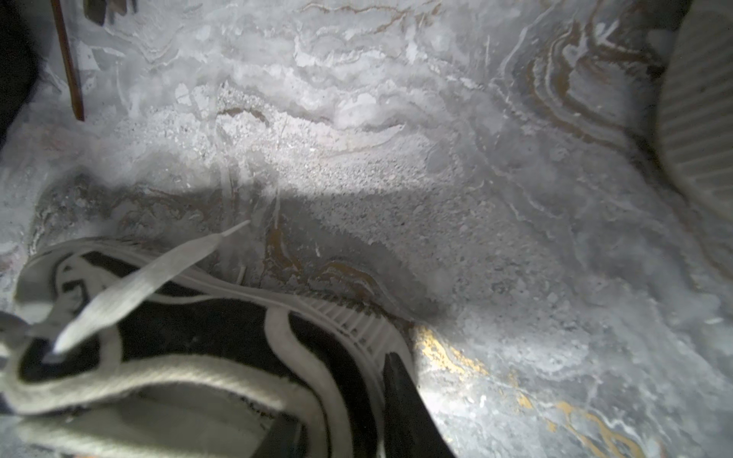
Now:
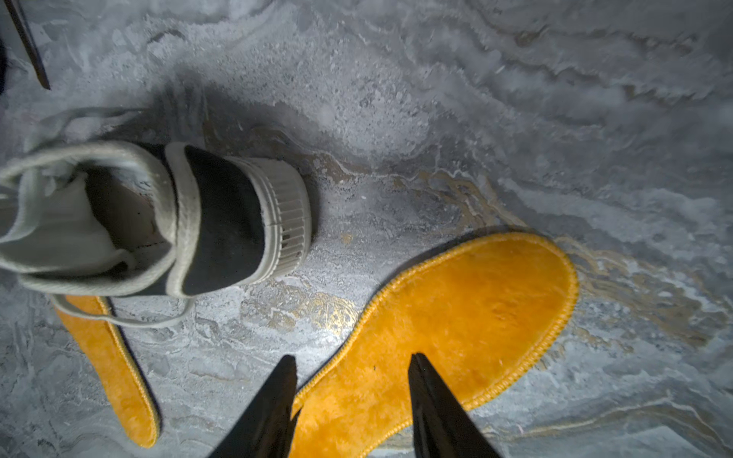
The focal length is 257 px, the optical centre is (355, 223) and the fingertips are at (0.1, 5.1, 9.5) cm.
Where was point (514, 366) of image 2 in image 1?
out of view
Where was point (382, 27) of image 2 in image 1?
[545, 208]
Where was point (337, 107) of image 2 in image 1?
[459, 278]
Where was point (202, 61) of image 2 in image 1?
[284, 158]
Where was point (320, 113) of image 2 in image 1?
[432, 276]
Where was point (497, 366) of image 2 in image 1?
out of view
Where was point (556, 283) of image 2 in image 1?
out of view
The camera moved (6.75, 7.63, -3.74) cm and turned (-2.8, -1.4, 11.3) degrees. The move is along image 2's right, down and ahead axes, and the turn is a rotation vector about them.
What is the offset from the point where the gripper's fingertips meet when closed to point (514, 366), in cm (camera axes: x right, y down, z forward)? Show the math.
In image 1: out of view, so can't triangulate
Depth ~ 14.1 cm
Right of the camera ~ 8.8 cm
Down from the camera ~ 7.3 cm
Offset = (right, down, depth) - fingertips = (8.8, 7.3, 14.1) - (0.1, 5.1, 9.5) = (8.7, 2.2, 4.6) cm
Between the fingers? no
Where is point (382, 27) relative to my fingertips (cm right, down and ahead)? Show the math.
In image 1: (545, 208)
Lens distortion: small
Corrected for the turn = (545, 208) rotated by (2.8, 1.4, -11.3) degrees = (548, 156)
Disparity in x = 548 - 382 = 166 px
Pixels from centre = 548 - 355 = 193 px
Depth = (focal length * move right - pixels from centre * move ahead) / disparity = (257 * 6.75 - 193 * (-3.74)) / 166 = (1734.75 - (-721.82)) / 166 = 2456.57 / 166 = 14.8 cm
Right of the camera ~ 1.6 cm
Down from the camera ~ -10.6 cm
Offset = (right, down, depth) - fingertips = (1.6, -10.6, 14.8) - (0.1, 5.1, 9.5) = (1.5, -15.7, 5.3) cm
Between the fingers? no
